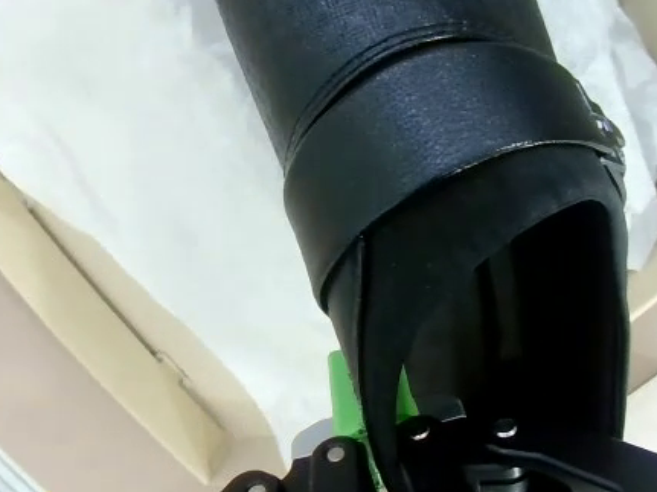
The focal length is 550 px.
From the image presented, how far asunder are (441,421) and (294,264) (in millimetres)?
163

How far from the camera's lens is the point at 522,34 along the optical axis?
0.103 metres

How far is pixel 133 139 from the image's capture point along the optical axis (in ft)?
0.862

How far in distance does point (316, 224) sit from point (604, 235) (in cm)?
5.8

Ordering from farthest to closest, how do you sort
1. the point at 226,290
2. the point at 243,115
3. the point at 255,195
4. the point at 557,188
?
the point at 226,290 > the point at 255,195 > the point at 243,115 > the point at 557,188

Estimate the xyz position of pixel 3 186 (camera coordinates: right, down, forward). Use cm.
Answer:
(-21.3, -3.9, 32.0)

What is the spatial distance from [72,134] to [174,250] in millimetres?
87

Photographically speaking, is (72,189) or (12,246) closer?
(72,189)

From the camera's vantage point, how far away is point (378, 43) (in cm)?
9.5

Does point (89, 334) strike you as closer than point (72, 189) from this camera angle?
No

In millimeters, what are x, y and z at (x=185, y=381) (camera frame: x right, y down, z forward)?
(-108, 105, 407)

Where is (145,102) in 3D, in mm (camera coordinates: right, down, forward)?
(-86, -69, 248)

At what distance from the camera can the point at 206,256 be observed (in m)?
0.298

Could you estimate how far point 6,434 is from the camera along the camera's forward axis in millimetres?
429

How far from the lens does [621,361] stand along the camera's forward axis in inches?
4.38

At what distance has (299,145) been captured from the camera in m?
0.105

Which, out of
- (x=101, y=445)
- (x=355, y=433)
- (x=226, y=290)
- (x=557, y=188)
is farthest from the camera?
(x=101, y=445)

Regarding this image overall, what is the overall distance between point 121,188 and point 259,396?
16.1 centimetres

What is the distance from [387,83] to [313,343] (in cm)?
22.0

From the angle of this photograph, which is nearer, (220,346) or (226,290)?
(226,290)

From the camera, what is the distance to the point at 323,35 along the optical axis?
10.0 centimetres

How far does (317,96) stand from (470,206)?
0.036m

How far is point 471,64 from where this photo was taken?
0.299 feet
